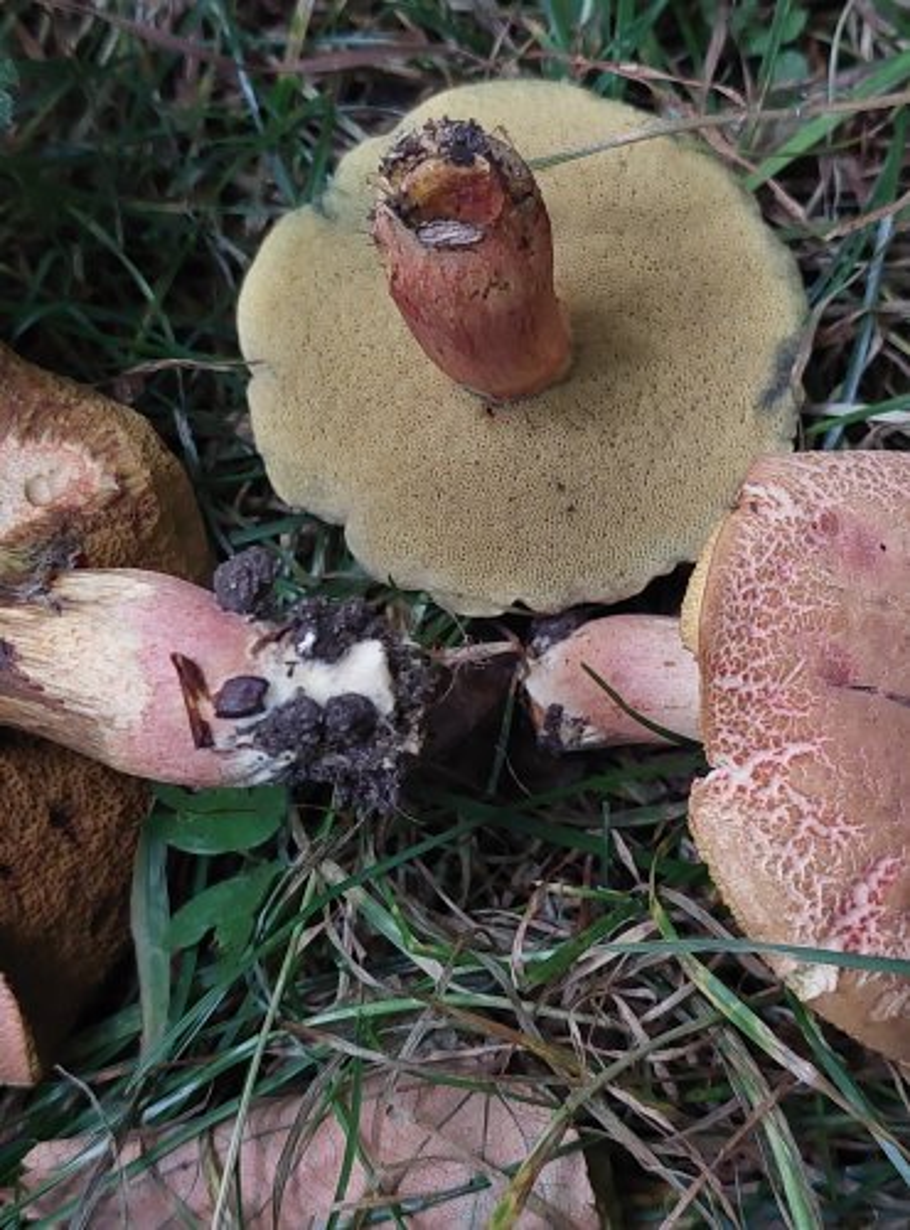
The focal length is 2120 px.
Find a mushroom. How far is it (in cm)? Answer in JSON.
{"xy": [505, 333], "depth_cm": 24.4}
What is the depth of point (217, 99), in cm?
30.7
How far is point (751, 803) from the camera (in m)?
0.222
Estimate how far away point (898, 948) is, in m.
0.220
